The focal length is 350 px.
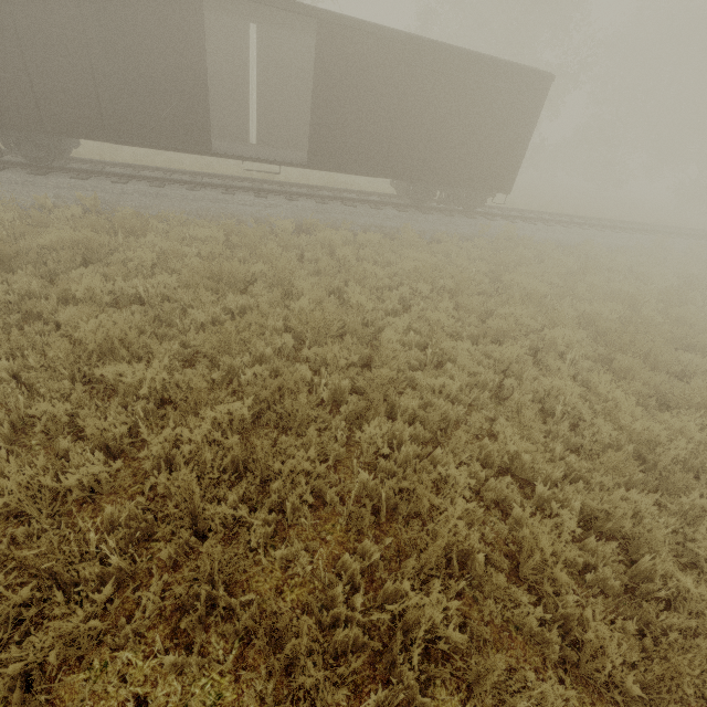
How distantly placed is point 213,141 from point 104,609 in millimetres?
13134

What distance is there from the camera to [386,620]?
285 centimetres

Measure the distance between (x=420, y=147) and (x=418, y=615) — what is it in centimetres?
1270

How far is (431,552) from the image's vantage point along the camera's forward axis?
10.3 ft

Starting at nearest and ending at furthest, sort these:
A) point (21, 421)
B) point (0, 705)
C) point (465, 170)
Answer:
point (0, 705) → point (21, 421) → point (465, 170)

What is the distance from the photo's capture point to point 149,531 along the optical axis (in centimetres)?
333

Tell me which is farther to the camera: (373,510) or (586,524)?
(586,524)

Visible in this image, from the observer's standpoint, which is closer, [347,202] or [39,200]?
[39,200]

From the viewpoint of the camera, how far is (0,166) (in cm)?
980

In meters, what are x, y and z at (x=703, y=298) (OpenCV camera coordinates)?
(11.30, -1.77, 11.43)

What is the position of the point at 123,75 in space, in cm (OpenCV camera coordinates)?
(-570, -687, 874)

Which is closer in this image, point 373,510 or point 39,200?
point 373,510

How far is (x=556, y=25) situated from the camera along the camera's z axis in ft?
73.7

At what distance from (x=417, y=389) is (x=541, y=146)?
1277 inches

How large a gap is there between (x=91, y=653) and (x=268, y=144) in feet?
48.5

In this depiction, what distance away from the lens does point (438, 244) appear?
1135cm

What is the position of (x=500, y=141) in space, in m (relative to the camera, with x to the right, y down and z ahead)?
(5.15, -7.39, 12.35)

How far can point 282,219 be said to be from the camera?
10.9 meters

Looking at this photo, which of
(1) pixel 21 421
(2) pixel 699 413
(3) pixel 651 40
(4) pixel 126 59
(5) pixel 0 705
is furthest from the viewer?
(3) pixel 651 40

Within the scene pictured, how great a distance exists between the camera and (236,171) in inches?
612

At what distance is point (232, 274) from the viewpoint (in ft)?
23.2

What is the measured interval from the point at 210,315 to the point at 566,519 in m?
5.74

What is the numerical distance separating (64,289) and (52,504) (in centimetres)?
390
